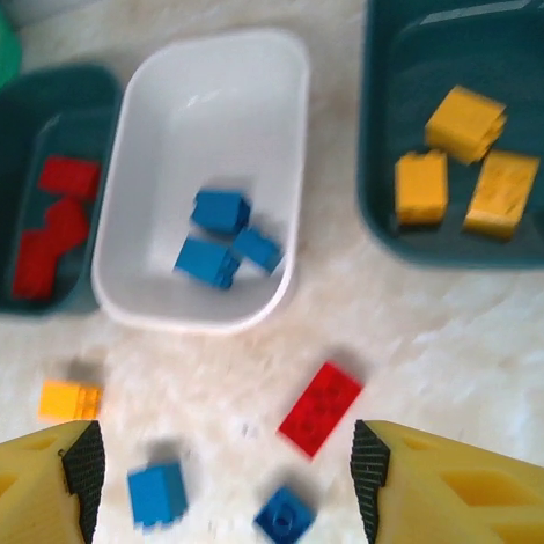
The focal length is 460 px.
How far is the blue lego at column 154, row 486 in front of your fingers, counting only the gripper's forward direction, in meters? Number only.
0.167
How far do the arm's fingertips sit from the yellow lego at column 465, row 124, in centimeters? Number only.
31.8
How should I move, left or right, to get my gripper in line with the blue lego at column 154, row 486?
left
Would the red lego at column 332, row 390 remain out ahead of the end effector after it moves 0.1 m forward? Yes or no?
Yes.
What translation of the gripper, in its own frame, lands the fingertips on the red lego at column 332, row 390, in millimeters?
76 to the right, 145 down, 185 forward
